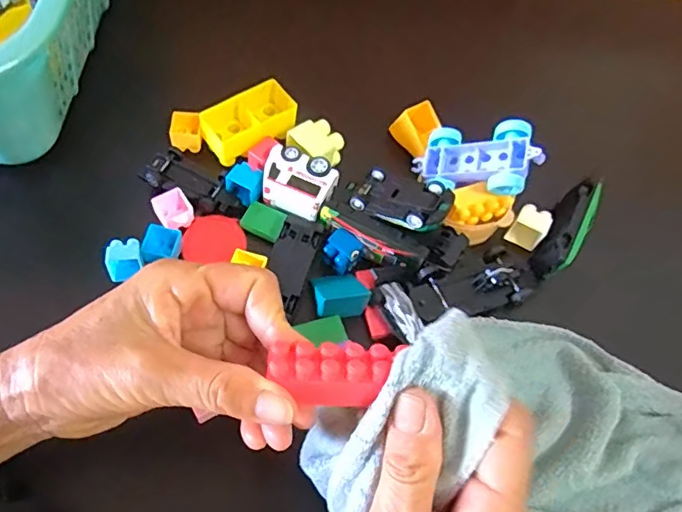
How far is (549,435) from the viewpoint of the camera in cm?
29.5

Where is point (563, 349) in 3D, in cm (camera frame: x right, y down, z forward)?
(12.8, 5.8, 32.9)

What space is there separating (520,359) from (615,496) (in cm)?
8.5

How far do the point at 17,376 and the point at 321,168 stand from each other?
0.706 feet

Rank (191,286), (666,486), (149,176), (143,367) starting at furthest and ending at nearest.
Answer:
(149,176)
(666,486)
(191,286)
(143,367)

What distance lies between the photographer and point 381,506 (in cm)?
19.6

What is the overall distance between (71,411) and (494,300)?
24.9cm

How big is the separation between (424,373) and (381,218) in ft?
0.496

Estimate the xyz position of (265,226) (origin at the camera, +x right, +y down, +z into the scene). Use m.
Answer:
(-0.051, -0.017, 0.349)

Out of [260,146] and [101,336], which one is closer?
[101,336]

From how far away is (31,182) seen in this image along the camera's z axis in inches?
14.96

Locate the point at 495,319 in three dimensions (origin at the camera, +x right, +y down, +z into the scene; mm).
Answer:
(90, 41, 332)

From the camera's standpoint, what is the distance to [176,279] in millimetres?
213

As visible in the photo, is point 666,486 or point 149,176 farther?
point 149,176

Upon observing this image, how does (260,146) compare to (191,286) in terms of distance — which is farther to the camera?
(260,146)

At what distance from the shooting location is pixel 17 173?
1.232ft

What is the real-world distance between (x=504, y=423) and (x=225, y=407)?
0.103 m

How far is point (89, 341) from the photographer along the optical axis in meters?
0.198

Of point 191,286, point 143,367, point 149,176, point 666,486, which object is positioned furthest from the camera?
point 149,176

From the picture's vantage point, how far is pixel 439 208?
12.78 inches

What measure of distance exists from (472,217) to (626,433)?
15.0cm

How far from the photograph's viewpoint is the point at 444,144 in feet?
1.195

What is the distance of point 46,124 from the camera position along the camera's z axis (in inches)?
13.13
